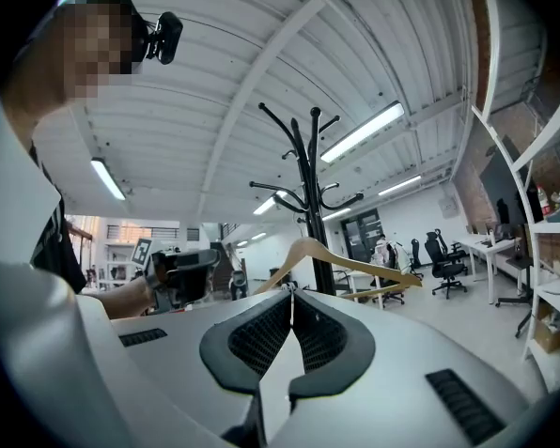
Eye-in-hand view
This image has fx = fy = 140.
Input: Is the spot at 210,198 more remote from the camera than the spot at 257,118?
Output: Yes.
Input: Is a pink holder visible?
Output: No.
Input: At which pixel can you see a rack, and how far away, in meters?
Output: 312,199, 0.36 m
Input: camera to the spot at 168,178 distance pls
Give it in meters.
Output: 2.24 m.
